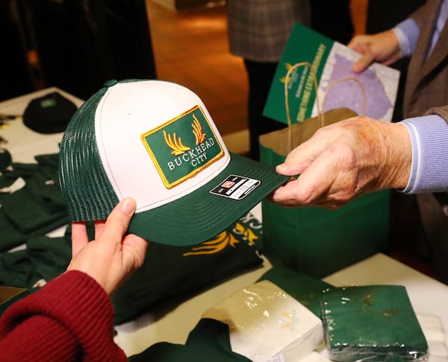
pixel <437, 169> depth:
1.34 m.
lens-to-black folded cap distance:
2.23 m.
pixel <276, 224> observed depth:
1.59 m.
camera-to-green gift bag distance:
1.55 m.
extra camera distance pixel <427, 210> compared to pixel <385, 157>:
0.39 m.
